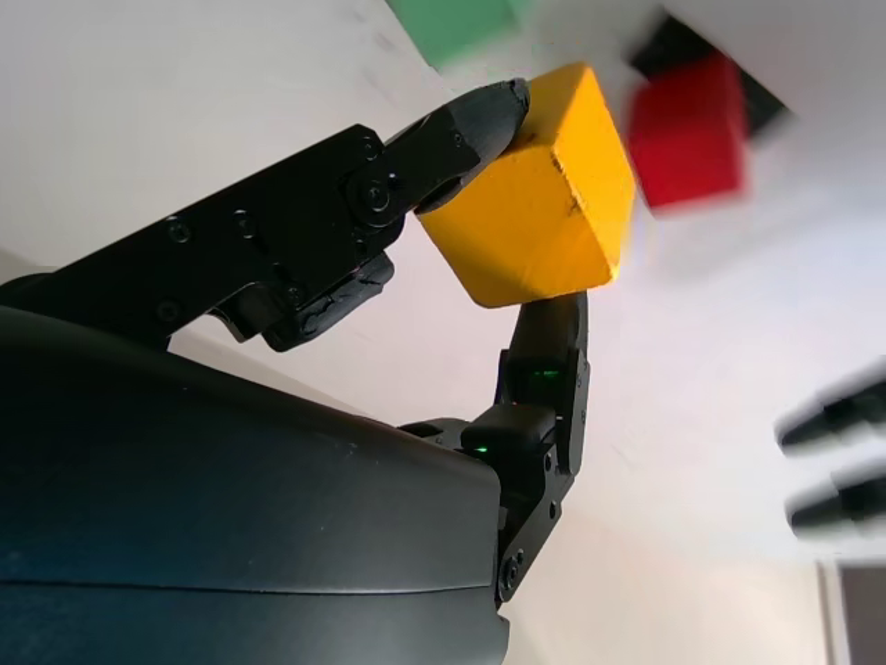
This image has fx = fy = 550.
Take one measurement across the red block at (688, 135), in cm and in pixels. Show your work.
Real size: about 6.4 cm
Edge pixels: (676, 69), (700, 198)
Apparent size = sqrt((700 - 676)^2 + (198 - 69)^2) = 131 px
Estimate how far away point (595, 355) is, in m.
0.441
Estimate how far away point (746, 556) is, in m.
0.669
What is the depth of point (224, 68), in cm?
33.2
